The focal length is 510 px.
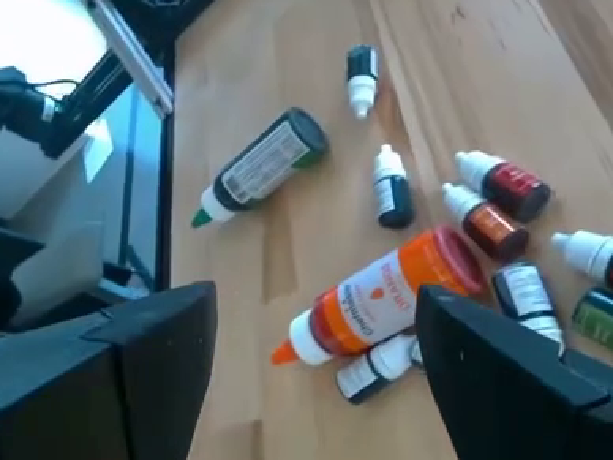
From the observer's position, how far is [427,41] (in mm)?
309

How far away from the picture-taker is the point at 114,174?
106.27 inches

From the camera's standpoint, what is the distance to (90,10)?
49.4 cm

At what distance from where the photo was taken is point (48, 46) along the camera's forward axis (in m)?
2.826

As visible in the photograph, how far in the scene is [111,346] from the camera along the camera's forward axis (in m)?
0.063

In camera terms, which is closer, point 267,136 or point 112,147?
point 267,136

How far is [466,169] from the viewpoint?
25.0 centimetres

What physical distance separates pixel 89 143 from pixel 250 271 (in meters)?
3.141

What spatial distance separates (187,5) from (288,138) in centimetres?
30.2

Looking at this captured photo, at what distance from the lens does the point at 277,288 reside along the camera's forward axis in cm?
32.8

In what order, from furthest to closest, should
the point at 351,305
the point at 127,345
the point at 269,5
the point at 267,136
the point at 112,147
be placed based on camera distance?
the point at 112,147
the point at 269,5
the point at 267,136
the point at 351,305
the point at 127,345

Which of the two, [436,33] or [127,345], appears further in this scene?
[436,33]

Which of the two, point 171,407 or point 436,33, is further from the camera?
point 436,33

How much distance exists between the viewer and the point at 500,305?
0.221m

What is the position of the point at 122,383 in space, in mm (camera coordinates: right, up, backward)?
(-23, -19, -62)

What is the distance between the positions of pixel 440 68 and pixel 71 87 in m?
0.567

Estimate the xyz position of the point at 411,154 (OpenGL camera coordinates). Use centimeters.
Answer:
(5.8, 4.3, -29.0)

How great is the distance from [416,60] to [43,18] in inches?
122.70

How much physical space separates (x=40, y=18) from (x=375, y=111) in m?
3.105

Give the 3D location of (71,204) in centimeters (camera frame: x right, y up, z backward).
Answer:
(-141.0, 15.1, -297.1)

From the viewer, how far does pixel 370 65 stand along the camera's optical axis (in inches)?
12.55

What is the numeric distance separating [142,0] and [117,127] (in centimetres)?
257.5

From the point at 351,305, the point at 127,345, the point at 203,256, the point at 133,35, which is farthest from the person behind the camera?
the point at 133,35
